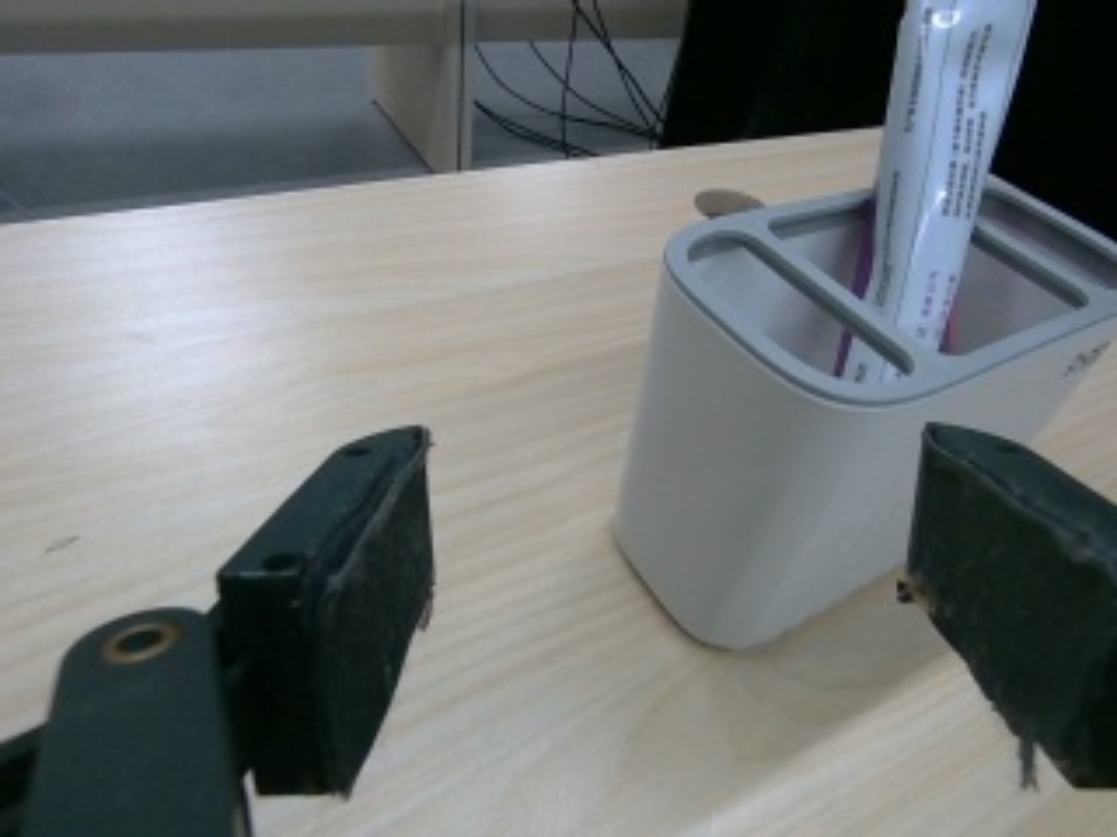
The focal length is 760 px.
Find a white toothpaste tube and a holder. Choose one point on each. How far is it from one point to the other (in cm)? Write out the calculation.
White toothpaste tube: pixel (961, 36), depth ~ 20.8 cm
Holder: pixel (769, 458), depth ~ 17.7 cm
Difference in the image plane ~ 13.0 cm
Depth difference = 20.8 - 17.7 = 3.1 cm
Total distance = sqrt(difference in the image plane**2 + depth difference**2) = sqrt(13.0**2 + 3.1**2) = 13.4 cm
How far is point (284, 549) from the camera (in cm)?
6.8
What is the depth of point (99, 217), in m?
0.359
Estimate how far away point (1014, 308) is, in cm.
23.0
